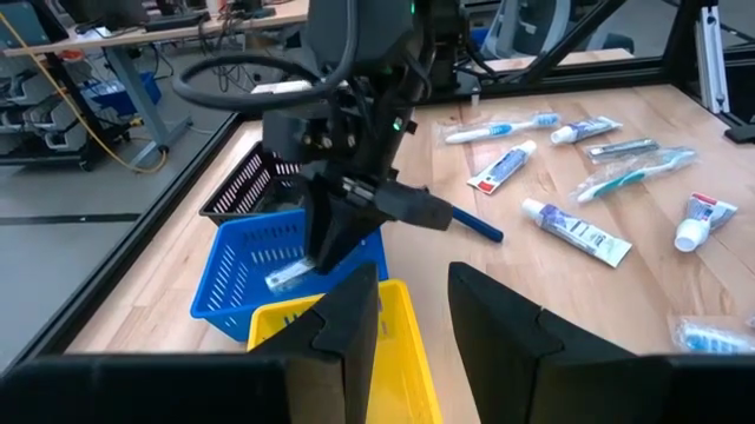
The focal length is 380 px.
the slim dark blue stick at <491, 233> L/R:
right
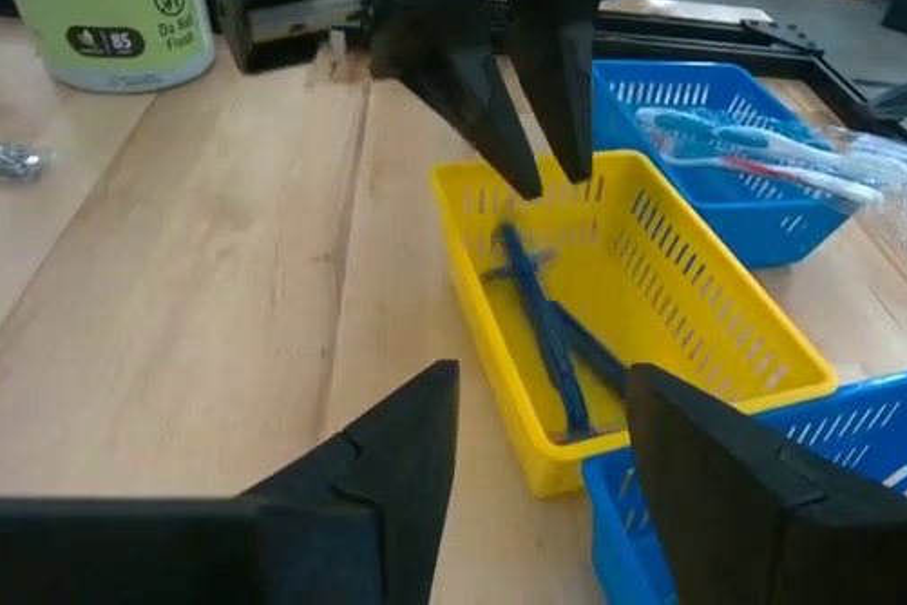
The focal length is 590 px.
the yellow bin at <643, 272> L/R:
right
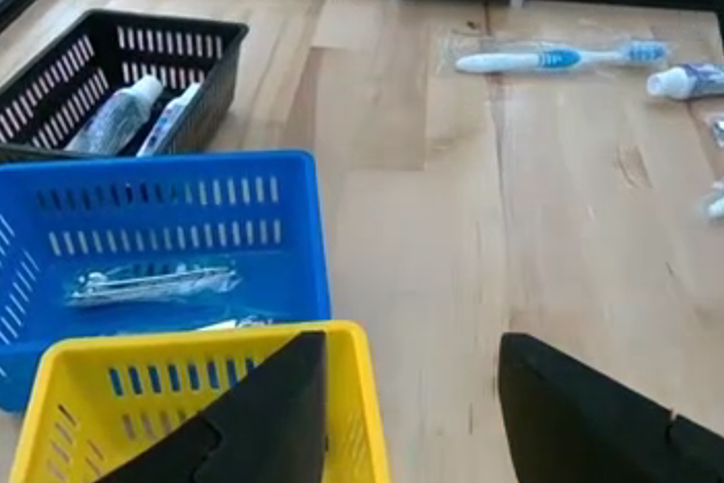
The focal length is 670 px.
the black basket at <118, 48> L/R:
left
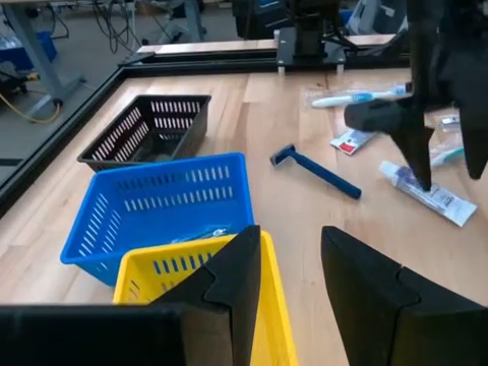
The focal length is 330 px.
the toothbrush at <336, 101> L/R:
right
